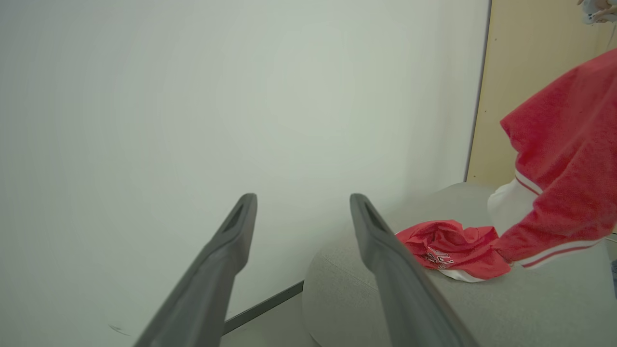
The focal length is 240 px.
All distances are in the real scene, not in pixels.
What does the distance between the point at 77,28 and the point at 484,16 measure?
75.20 inches

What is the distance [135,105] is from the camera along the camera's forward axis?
52.5 centimetres

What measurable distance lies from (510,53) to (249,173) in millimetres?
1425

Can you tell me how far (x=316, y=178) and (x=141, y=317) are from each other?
0.694 m

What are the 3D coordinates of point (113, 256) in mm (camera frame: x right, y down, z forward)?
(-482, 177, 558)

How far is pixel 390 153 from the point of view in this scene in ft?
3.880

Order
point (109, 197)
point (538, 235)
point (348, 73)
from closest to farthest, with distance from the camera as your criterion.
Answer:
1. point (538, 235)
2. point (109, 197)
3. point (348, 73)

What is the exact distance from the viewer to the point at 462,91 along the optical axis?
4.893 feet

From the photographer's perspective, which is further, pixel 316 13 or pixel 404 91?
pixel 404 91

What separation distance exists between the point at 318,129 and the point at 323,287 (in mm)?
537

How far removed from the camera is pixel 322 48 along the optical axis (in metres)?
0.788

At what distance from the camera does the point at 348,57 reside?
0.870m

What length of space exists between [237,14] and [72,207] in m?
0.617

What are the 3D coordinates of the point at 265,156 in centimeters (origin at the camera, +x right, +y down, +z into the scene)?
(-13.9, -8.9, 76.1)

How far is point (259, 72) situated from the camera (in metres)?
0.682

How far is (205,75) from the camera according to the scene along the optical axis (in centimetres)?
60.0

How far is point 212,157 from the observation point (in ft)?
2.163

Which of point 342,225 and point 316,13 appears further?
point 342,225

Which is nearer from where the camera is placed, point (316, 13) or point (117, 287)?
point (117, 287)

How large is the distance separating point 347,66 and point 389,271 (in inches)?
37.02

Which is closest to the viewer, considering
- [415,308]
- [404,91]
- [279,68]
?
[415,308]

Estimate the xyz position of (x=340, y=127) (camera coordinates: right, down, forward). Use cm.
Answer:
(12.7, -22.6, 92.9)

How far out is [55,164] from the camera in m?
0.462
